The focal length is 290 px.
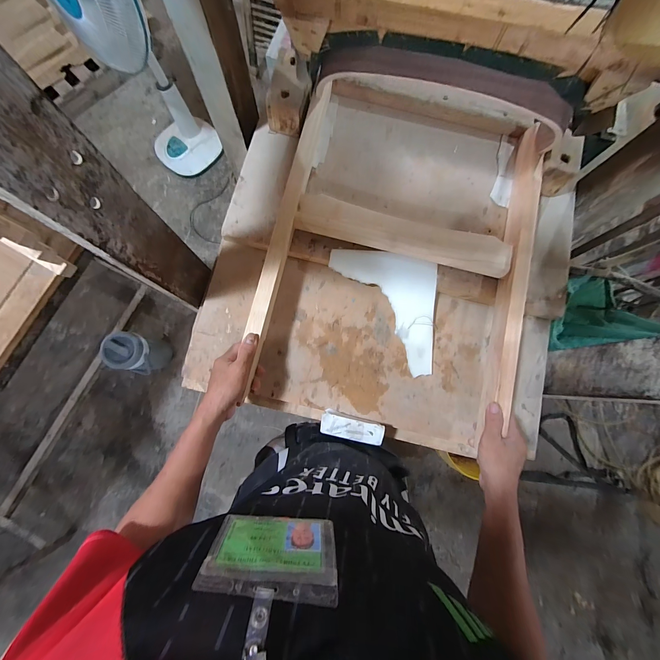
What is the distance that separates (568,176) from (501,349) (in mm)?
417

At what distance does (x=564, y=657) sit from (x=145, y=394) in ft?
7.273

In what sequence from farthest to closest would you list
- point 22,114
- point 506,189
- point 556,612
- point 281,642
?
point 556,612
point 506,189
point 22,114
point 281,642

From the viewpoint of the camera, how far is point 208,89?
22.05 inches

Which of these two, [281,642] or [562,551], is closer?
[281,642]

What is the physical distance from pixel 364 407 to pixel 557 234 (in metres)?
0.575

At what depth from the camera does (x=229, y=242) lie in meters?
0.625

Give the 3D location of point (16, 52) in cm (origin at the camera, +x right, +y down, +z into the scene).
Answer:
(-151.8, -134.1, 139.7)

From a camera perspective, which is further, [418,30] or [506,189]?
[506,189]

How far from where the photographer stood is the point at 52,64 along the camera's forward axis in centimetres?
150.7

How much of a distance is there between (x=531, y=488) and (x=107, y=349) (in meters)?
2.038

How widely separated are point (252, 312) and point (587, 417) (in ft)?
5.782

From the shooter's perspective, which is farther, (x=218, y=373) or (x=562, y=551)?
(x=562, y=551)

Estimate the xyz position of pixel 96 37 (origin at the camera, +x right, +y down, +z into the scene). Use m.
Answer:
(-0.799, -1.001, 0.989)

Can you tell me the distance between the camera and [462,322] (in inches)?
25.23

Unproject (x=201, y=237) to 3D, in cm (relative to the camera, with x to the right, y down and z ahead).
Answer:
(-71.3, -51.1, 159.9)

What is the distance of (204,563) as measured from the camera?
0.218m

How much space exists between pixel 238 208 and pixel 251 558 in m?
0.616

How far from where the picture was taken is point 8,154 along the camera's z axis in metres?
0.252

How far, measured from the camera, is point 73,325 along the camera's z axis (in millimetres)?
1469

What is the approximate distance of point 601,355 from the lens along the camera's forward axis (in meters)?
0.520

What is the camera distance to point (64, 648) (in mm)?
171

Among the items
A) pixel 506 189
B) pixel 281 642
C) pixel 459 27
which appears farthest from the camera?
pixel 506 189
